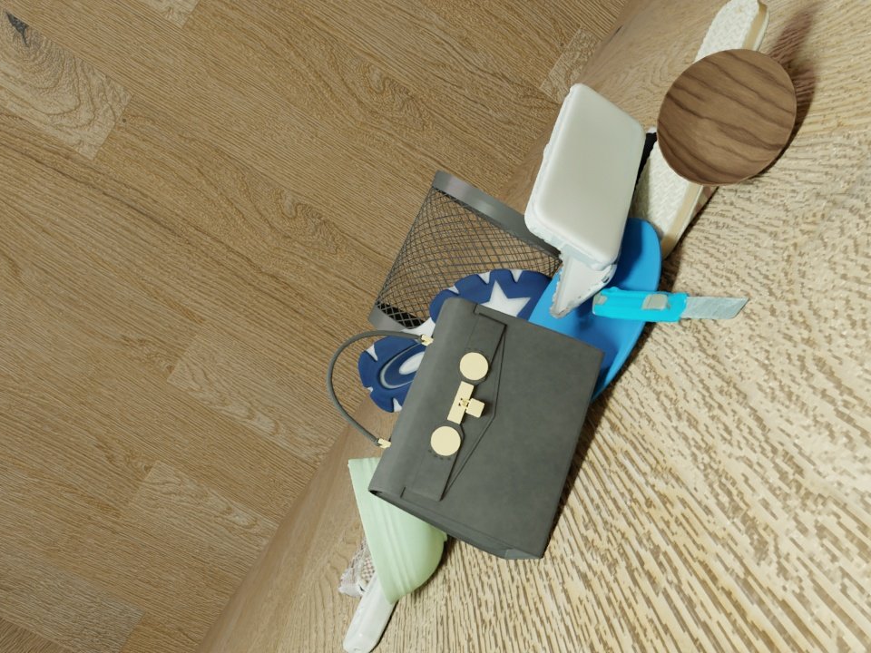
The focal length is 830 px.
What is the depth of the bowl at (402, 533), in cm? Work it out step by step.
Edge pixels: (350, 459), (396, 601)
Real size parallel to the image plane ≈ 15.3 cm
Apparent size = √((396 - 350)² + (601 - 459)²) = 149 px
Distance from the camera = focal length × real size / apparent size = 830 × 15.3 / 149 = 85.2 cm
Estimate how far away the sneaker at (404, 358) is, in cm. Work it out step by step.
Edge pixels: (369, 397), (541, 273)
Real size parallel to the image plane ≈ 25.1 cm
Apparent size = √((541 - 369)² + (397 - 273)²) = 212 px
Distance from the camera = focal length × real size / apparent size = 830 × 25.1 / 212 = 98.3 cm
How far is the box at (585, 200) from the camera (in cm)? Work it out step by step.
Edge pixels: (604, 96), (552, 315)
Real size parallel to the image plane ≈ 21.4 cm
Apparent size = √((604 - 552)² + (315 - 96)²) = 225 px
Distance from the camera = focal length × real size / apparent size = 830 × 21.4 / 225 = 78.9 cm
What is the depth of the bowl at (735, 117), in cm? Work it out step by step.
Edge pixels: (657, 117), (796, 117)
Real size parallel to the image plane ≈ 11.7 cm
Apparent size = 796 - 657 = 139 px
Distance from the camera = focal length × real size / apparent size = 830 × 11.7 / 139 = 69.9 cm
